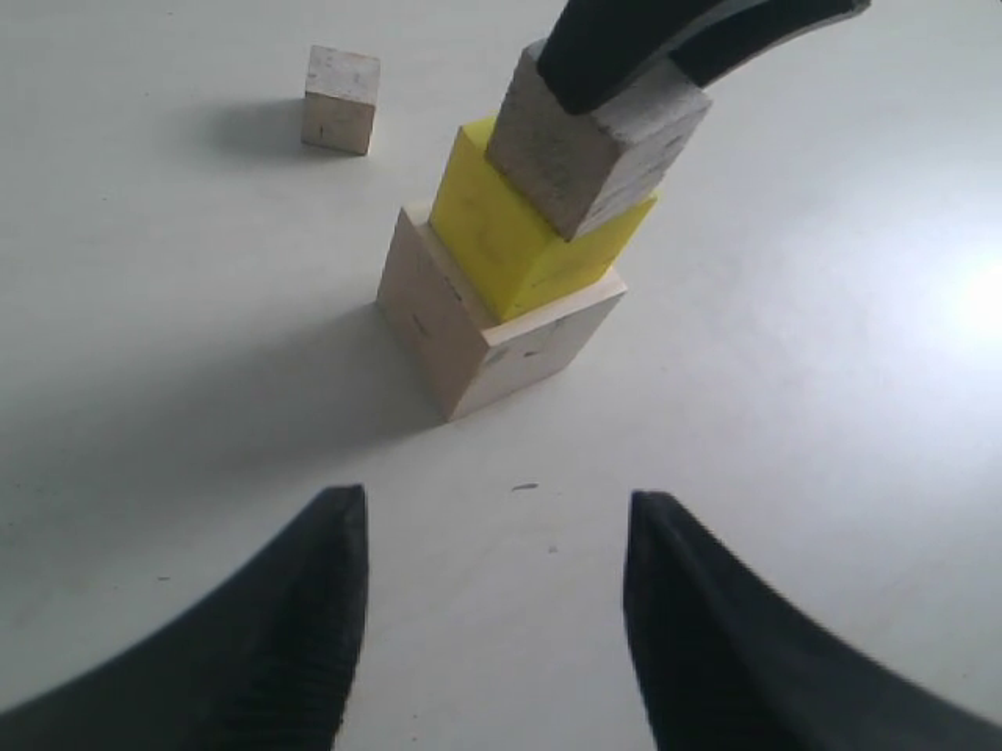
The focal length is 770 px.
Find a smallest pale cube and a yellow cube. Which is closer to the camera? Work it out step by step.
Smallest pale cube: pixel (342, 79), depth ≈ 42.9 cm
Yellow cube: pixel (520, 265), depth ≈ 29.6 cm
Compare the depths: 29.6 < 42.9
Closer: yellow cube
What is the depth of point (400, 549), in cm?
34.5
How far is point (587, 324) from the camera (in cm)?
36.9
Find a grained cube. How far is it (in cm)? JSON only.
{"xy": [583, 168], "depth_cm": 25.6}
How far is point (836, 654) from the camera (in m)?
0.08
